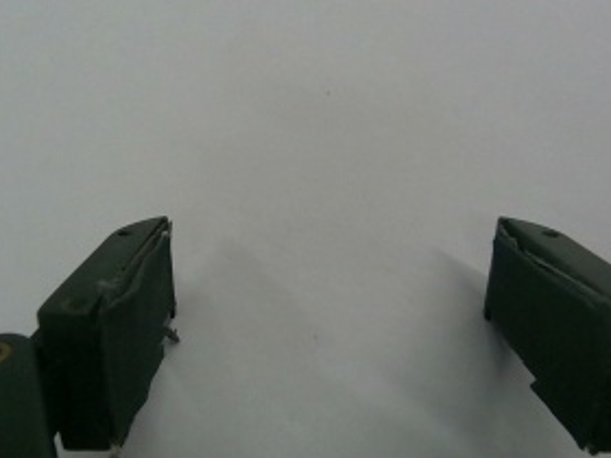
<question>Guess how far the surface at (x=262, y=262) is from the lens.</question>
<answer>Roughly 11.5 centimetres.</answer>
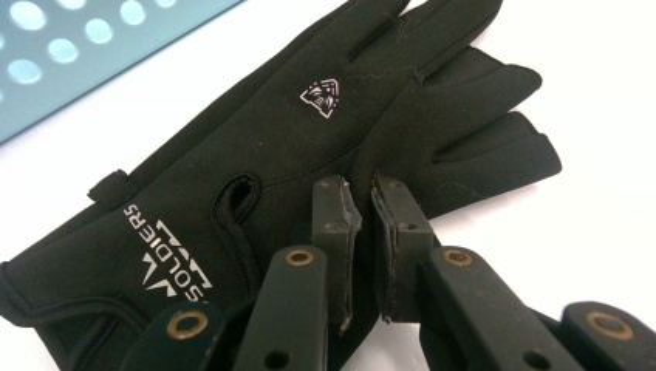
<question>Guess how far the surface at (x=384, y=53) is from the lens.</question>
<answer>Roughly 12.6 centimetres.</answer>
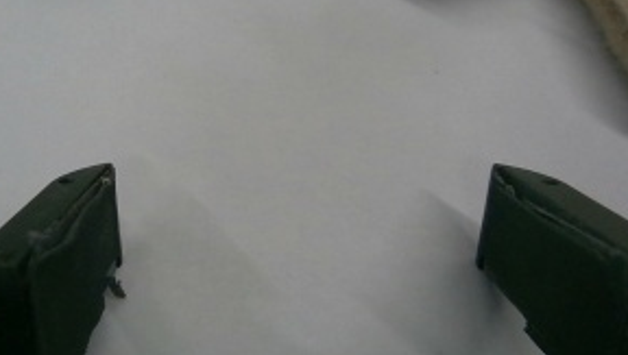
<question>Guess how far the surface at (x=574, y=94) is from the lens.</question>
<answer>Roughly 13.5 centimetres.</answer>
